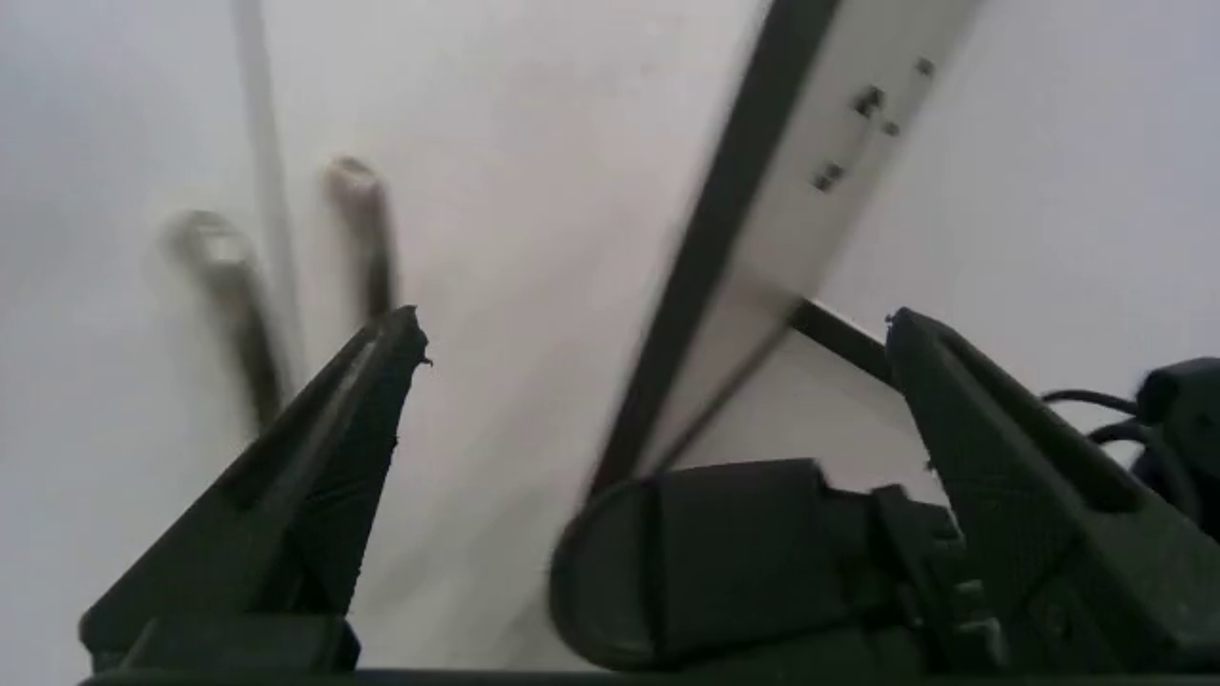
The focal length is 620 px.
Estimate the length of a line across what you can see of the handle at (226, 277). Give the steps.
Real span ~ 7.1 cm
Edge pixels: (196, 212), (280, 391)
Apparent span = sqrt((280 - 196)**2 + (391 - 212)**2) = 198 px
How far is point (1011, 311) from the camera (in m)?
1.193
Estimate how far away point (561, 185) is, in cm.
37.7
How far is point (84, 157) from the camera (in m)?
0.160
